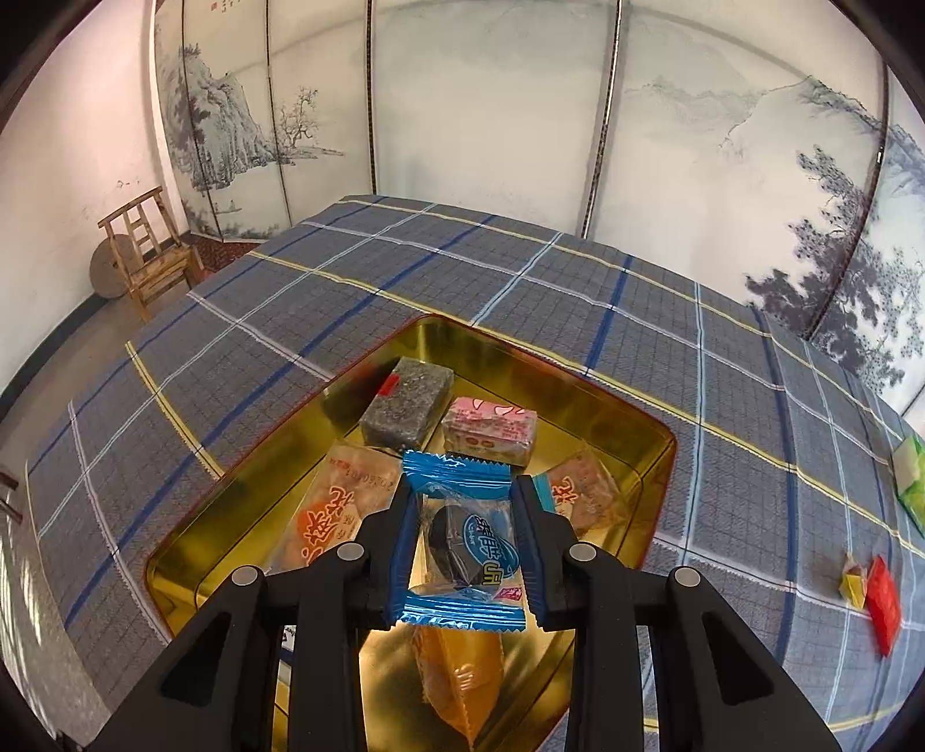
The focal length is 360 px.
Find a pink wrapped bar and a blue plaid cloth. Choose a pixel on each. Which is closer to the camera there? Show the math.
Pink wrapped bar: pixel (492, 431), depth ≈ 18.9 cm
Blue plaid cloth: pixel (578, 301), depth ≈ 34.2 cm
Depths: 18.9 < 34.2
Closer: pink wrapped bar
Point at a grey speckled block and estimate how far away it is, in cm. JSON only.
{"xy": [405, 402], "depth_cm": 20.6}
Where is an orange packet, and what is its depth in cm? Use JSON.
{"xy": [463, 677], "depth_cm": 9.3}
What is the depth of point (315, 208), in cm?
92.2
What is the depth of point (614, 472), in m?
0.208
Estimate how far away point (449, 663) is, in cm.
9.6
